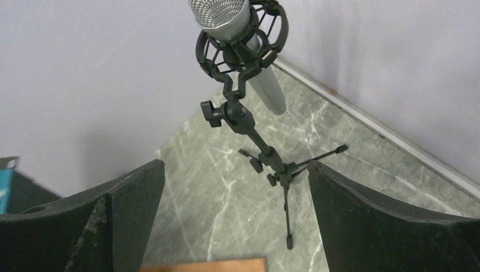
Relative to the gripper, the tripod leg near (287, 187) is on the right.
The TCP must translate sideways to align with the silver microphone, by 1.2cm left.
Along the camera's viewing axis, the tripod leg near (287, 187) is 41.8cm out.
